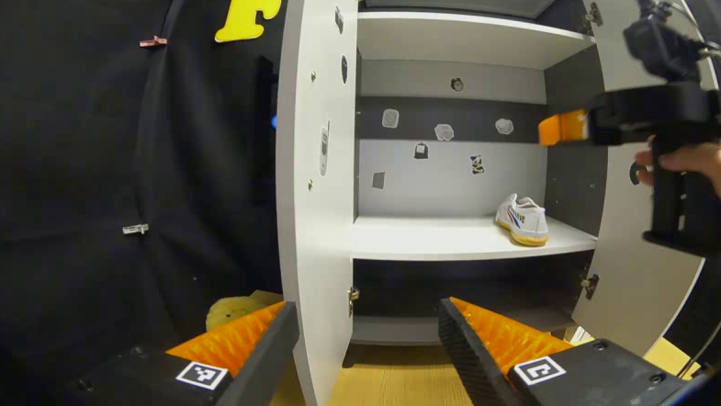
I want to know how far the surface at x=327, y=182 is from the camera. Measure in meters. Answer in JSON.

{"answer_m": 0.289}

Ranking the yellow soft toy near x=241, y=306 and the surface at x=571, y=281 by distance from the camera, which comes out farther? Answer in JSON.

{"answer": "yellow soft toy near x=241, y=306"}

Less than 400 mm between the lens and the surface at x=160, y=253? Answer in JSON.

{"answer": false}

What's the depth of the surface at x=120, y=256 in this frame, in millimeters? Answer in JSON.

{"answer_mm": 680}

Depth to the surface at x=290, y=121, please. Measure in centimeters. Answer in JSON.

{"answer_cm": 18.8}

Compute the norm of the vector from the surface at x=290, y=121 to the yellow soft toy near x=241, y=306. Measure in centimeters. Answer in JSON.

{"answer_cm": 66.7}

